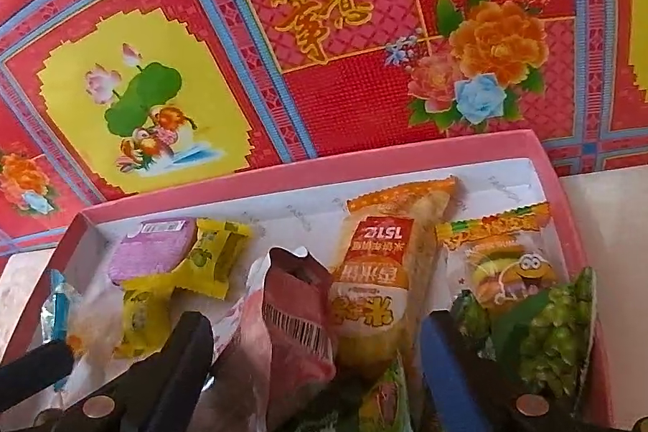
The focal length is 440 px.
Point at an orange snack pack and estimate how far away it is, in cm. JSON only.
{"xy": [387, 250], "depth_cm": 17.3}
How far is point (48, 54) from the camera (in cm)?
18.5
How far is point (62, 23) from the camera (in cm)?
17.2
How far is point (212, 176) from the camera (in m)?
0.238
